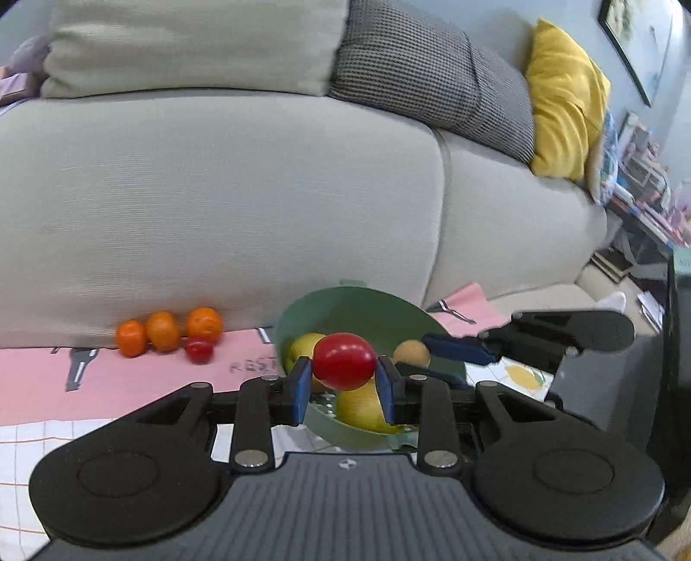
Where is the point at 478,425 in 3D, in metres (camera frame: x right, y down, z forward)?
(0.040, 0.042, 0.089)

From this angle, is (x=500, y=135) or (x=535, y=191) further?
(x=535, y=191)

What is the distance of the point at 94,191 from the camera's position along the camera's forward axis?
0.241m

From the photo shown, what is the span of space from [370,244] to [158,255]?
265 mm

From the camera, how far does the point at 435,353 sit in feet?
0.678

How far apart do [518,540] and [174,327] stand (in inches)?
13.99

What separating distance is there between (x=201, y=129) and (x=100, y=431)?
32.0 cm

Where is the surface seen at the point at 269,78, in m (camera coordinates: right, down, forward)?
(-0.098, -0.255, 0.319)

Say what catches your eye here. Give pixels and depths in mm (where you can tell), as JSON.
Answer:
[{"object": "small red fruit", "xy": [199, 349], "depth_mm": 309}, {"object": "grey sofa", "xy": [216, 193], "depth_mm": 310}, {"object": "red round fruit", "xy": [343, 360], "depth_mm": 142}, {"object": "pink mat", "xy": [52, 376]}, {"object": "green bowl", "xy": [372, 310], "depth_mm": 374}]

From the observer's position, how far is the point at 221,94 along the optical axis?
0.977 feet

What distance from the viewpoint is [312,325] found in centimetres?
35.0

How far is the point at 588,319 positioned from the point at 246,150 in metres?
0.343

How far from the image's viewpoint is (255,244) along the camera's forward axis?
1.151 feet

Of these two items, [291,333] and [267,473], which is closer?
[267,473]

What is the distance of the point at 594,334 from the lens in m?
0.146

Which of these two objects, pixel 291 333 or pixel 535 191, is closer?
pixel 291 333

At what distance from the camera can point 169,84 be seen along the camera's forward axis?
0.262 meters

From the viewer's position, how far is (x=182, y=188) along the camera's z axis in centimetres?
29.0
